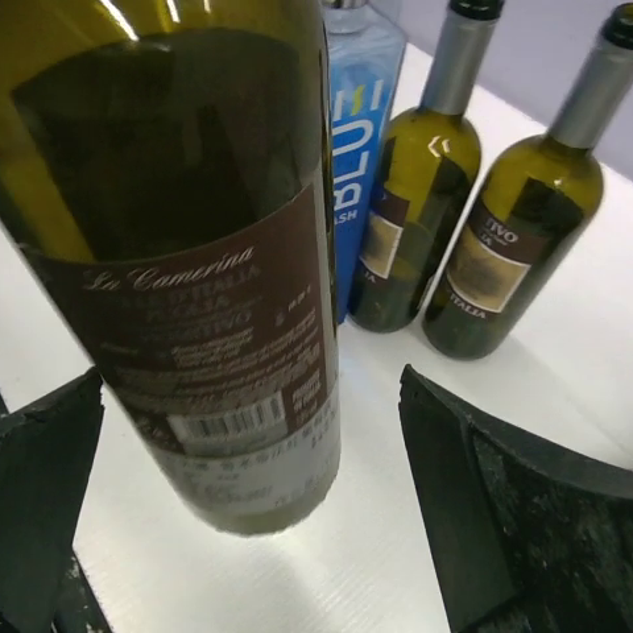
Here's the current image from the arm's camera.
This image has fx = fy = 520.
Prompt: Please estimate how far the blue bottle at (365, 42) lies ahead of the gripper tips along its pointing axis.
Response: 198 mm

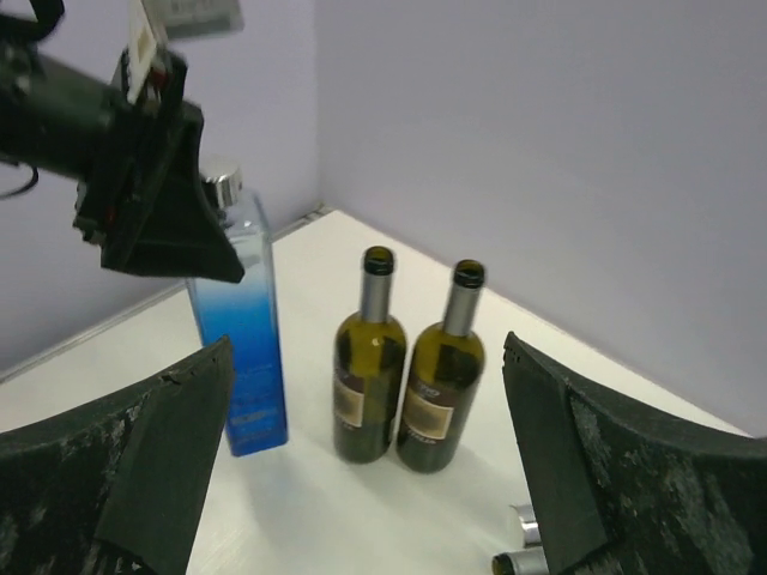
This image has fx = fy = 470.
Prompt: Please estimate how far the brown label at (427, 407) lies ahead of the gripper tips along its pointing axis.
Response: 133 mm

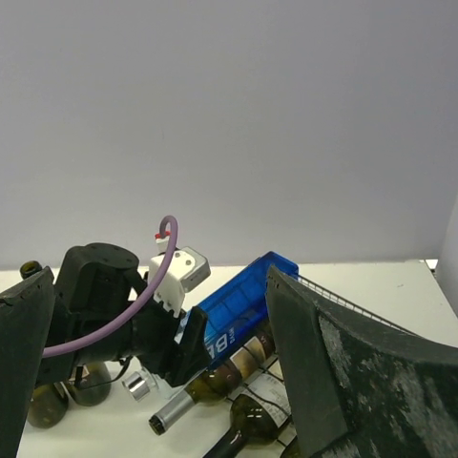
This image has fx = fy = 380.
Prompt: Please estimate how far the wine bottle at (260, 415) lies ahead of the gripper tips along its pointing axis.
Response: 51 mm

